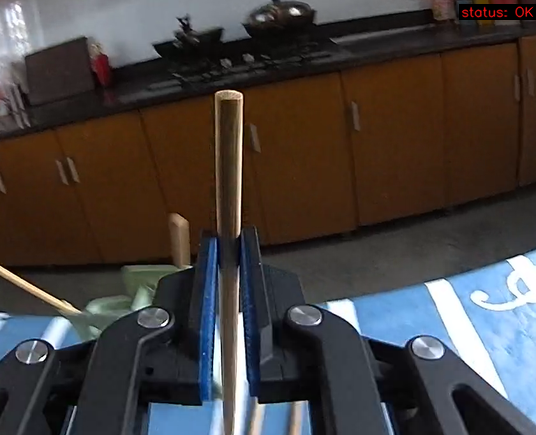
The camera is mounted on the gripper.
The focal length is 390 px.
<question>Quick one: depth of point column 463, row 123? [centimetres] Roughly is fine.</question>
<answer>143 centimeters</answer>
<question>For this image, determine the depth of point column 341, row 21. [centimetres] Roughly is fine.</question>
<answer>175 centimeters</answer>
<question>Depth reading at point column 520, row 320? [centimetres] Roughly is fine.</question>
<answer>39 centimeters</answer>
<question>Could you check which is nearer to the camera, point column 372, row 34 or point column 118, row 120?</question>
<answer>point column 118, row 120</answer>
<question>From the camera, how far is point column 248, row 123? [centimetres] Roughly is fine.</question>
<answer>142 centimeters</answer>
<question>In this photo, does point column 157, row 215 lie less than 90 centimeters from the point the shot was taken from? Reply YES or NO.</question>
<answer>NO</answer>
